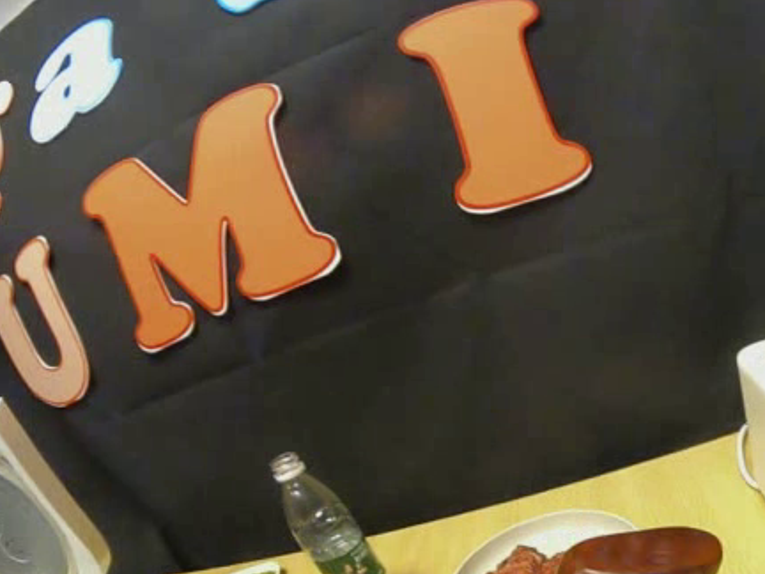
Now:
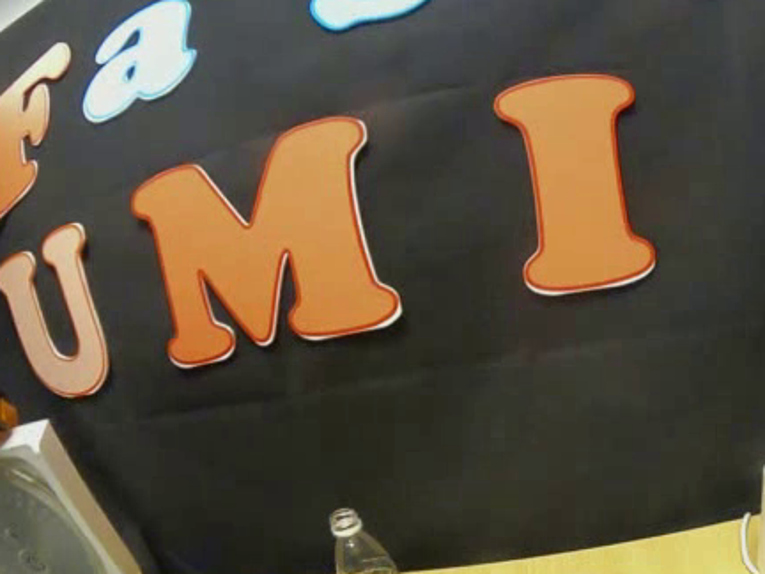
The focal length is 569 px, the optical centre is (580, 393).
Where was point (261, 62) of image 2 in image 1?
[178, 55]
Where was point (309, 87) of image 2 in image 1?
[224, 67]
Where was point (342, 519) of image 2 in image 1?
[284, 464]
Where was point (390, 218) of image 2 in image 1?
[316, 169]
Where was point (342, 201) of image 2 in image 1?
[268, 160]
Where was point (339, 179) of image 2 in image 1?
[262, 141]
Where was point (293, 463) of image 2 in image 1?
[269, 431]
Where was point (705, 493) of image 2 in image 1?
[697, 404]
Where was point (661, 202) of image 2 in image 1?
[587, 106]
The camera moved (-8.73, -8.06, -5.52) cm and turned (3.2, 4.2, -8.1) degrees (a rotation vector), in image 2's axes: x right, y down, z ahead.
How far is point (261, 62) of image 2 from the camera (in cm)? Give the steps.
Same point in image 1: (178, 55)
Lens distortion: too large to triangulate
Depth by eye ~ 54.2 cm
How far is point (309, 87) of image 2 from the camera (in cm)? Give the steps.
Same point in image 1: (224, 67)
Lens distortion: too large to triangulate
Depth by eye ~ 56.7 cm
